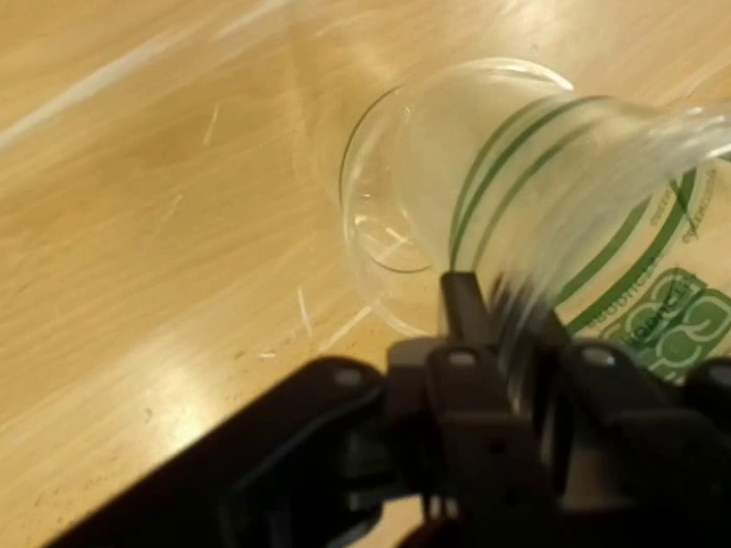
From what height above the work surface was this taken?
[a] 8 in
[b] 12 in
[b]

